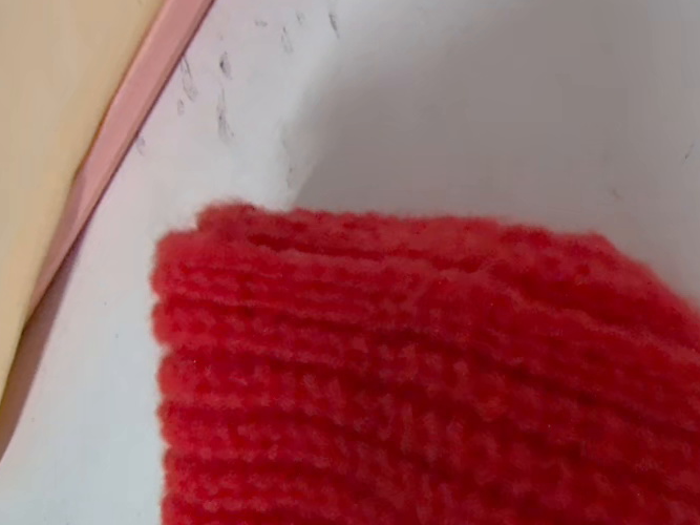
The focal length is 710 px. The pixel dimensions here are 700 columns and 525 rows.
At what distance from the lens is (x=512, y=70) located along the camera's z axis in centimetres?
15.6

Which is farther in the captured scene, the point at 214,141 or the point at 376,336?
the point at 214,141

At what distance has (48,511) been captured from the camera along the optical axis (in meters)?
0.27

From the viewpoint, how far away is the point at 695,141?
0.13 m

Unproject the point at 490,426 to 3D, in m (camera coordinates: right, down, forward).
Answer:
(0.022, 0.024, 0.108)

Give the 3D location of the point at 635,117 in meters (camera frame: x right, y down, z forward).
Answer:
(0.057, -0.028, 0.135)

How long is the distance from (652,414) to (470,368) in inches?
1.17

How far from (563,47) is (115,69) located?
0.453 ft

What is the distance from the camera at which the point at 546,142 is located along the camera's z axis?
0.489 ft

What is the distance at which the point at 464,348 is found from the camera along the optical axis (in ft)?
0.37

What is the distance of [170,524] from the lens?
0.15 meters

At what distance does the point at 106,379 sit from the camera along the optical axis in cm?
24.8

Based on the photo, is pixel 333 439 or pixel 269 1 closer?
pixel 333 439

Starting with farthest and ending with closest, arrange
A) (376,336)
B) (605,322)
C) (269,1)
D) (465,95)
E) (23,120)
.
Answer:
(23,120) → (269,1) → (465,95) → (376,336) → (605,322)

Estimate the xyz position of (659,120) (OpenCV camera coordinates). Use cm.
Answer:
(6.1, -2.7, 13.2)

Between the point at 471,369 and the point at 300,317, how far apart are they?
0.122 feet

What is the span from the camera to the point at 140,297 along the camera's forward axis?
240 mm

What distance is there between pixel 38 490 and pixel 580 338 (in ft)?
0.72

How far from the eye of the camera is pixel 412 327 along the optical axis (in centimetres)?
11.9

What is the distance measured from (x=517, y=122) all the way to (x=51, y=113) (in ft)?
0.50

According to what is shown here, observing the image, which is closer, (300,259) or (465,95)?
(300,259)

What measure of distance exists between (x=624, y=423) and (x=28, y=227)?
0.21m

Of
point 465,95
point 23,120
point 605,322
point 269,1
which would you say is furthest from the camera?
point 23,120
